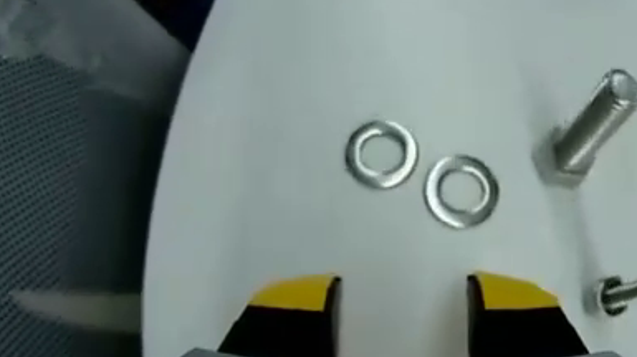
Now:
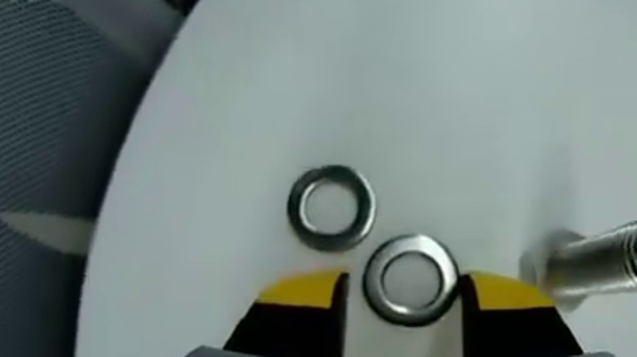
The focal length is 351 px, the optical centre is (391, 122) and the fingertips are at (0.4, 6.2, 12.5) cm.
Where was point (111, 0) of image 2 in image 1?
[121, 37]
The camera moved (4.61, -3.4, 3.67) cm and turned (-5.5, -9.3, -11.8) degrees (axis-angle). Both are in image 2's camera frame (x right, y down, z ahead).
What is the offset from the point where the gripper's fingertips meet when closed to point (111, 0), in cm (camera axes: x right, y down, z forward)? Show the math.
Same point in image 1: (121, 37)
Lens distortion: too large to triangulate
Estimated depth ≈ 15.9 cm
Right of the camera ≈ -17.7 cm
Down from the camera ≈ -7.7 cm
From the fingertips = (right, down, depth) - fingertips = (-17.7, -7.7, 15.9) - (0.4, 6.2, 12.5) = (-18.1, -13.9, 3.4) cm
If I closed now, would that point be between the fingertips? no
